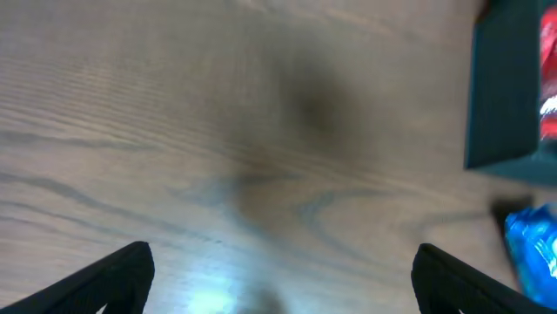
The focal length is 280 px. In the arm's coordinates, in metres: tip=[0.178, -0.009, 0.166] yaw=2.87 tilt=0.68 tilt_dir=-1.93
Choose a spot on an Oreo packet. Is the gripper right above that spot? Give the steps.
Oreo packet: pixel (533, 249)
Spot straight below the gripper: (266, 233)
Offset right in the picture ≈ 0.239 m
Offset up in the picture ≈ -0.010 m
Picture right, in the arm's axes = (cos(yaw), sin(yaw)) = (cos(2.87), sin(2.87)) = (-0.963, 0.268)
Picture up, in the arm's axes = (-sin(yaw), cos(yaw)) = (-0.268, -0.963)
Move = offset right * picture right + offset up * picture up = 0.239 * (-0.963, 0.268) + (-0.010) * (-0.268, -0.963) = (-0.227, 0.074) m
New position = tip + move = (0.178, -0.009) + (-0.227, 0.074) = (-0.049, 0.065) m
Length of the move = sqrt((-0.227)^2 + 0.074^2) = 0.239 m
Lined up (within 0.02 m)? 0.239 >= 0.02, so no
